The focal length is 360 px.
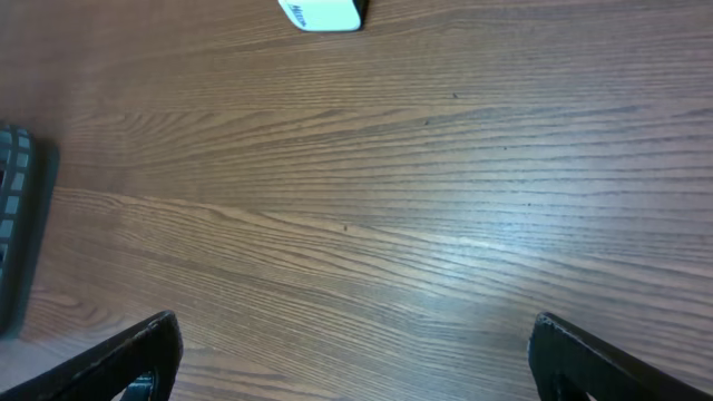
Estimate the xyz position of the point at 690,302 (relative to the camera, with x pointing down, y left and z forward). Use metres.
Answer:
(0.072, -0.235, 0.249)

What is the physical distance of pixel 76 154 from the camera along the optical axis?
591 mm

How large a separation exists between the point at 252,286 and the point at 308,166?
148 millimetres

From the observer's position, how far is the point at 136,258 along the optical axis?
48.9 centimetres

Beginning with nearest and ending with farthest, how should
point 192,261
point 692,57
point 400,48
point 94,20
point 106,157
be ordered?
point 692,57 < point 400,48 < point 192,261 < point 106,157 < point 94,20

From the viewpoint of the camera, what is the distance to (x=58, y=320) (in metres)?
0.54

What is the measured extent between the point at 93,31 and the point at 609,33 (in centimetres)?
76.7

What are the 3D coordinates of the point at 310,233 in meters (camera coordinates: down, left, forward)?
(0.037, 0.045, 0.384)

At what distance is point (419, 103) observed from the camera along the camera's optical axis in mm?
356

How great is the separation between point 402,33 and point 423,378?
33.5cm

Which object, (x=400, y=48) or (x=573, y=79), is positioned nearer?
(x=573, y=79)

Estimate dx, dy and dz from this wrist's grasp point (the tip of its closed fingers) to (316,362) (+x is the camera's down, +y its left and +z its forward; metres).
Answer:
(0.128, 0.036, 0.263)

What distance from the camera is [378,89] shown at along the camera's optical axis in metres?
0.38

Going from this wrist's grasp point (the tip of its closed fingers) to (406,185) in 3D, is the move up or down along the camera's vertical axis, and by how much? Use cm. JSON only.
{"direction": "up", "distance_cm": 4.8}

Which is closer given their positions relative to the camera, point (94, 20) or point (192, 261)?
point (192, 261)

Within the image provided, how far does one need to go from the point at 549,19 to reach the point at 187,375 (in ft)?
1.74

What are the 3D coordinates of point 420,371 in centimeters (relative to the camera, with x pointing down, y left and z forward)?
(15.2, -5.9, 31.6)

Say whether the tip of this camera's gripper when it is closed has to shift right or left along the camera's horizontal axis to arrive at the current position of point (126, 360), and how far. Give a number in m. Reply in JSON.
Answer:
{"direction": "left", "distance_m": 0.046}

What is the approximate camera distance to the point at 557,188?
0.964 ft

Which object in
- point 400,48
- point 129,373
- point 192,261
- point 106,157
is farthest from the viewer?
point 106,157

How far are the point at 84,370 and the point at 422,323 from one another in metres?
0.29

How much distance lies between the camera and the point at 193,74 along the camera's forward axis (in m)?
0.50

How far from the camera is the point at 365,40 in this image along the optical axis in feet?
1.29

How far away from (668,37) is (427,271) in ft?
0.87

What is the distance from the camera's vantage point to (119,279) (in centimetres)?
49.8

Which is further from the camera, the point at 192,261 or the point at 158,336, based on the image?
the point at 192,261

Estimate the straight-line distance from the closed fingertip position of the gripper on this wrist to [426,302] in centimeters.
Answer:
24.5
